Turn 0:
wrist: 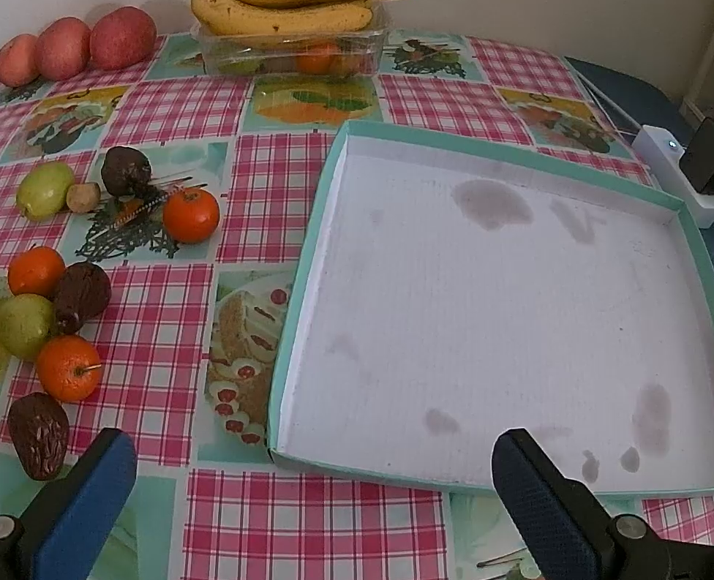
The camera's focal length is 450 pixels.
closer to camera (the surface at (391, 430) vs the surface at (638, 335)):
The surface at (391, 430)
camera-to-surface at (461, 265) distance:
28.0 cm
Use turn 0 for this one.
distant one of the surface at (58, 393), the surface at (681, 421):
The surface at (681, 421)
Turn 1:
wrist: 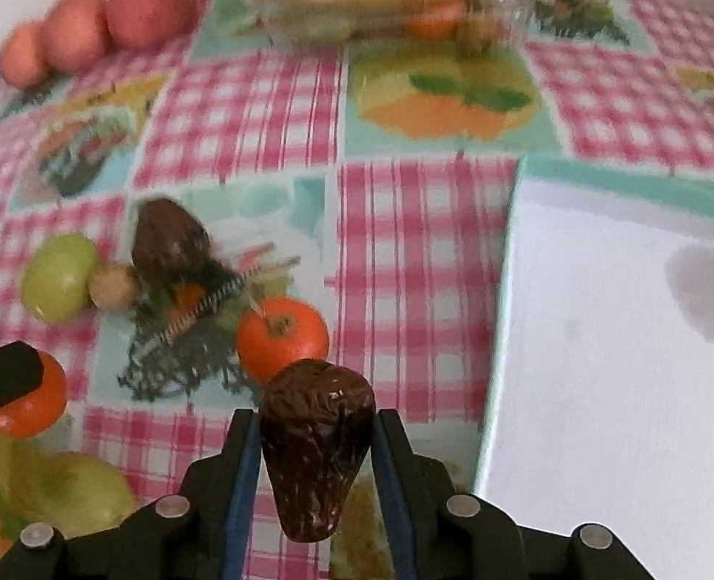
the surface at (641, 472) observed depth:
14.8 cm
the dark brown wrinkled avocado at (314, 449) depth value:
11.1 cm
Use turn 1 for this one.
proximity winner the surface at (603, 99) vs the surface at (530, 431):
The surface at (530, 431)
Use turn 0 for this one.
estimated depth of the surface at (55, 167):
27.4 cm
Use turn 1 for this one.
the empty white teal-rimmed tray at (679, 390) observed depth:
15.8 cm
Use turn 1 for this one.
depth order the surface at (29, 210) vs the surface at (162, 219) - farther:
The surface at (29, 210)
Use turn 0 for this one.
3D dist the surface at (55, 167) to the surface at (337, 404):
26.9 cm
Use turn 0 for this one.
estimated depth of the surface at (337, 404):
22.3 cm
